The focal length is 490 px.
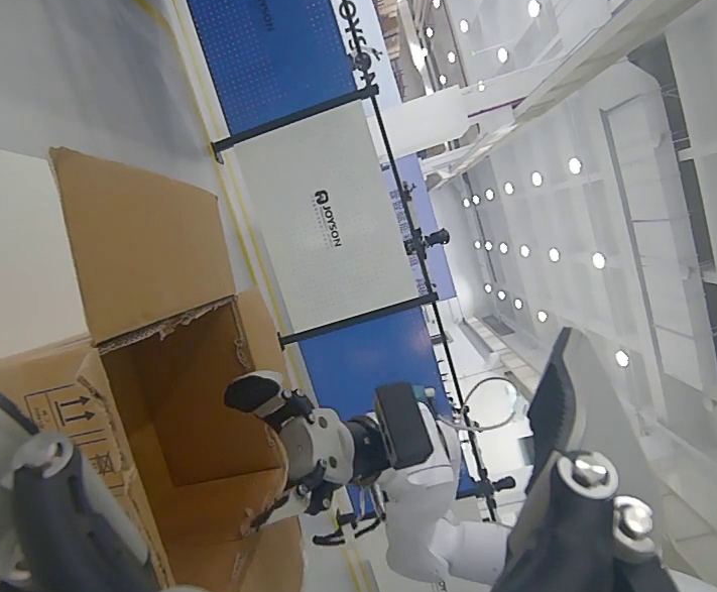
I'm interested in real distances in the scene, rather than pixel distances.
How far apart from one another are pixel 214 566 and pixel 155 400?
251 millimetres

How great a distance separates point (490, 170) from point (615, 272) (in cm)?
220.1

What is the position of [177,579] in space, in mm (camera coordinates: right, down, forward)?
(-158, 248, 398)

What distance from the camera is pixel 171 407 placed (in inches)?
23.32

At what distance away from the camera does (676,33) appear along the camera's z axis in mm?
4647

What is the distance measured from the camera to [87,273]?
0.28m

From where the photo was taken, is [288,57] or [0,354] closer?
[0,354]

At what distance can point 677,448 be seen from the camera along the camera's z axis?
5646 mm

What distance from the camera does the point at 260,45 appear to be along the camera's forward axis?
311.7cm

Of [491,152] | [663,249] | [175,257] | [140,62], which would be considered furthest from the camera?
[491,152]

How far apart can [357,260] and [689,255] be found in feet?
12.76

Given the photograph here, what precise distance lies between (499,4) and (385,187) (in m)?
4.65

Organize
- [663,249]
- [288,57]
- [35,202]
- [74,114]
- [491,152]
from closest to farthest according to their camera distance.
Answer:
[35,202], [74,114], [288,57], [663,249], [491,152]

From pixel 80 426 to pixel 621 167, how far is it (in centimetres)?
634.2

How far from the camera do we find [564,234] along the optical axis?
6.83 m

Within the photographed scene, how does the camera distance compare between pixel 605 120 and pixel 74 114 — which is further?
pixel 605 120

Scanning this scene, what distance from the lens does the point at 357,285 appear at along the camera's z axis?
3.29 m

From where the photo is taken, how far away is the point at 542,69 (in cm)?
560.1

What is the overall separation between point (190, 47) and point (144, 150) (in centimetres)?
136.0

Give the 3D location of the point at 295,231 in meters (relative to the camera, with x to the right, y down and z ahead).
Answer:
(-0.423, -0.433, 3.261)

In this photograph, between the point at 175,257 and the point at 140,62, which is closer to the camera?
the point at 175,257

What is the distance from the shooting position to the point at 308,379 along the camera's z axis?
344.2 centimetres

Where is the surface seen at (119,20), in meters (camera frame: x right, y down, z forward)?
(-1.192, -1.380, 2.342)
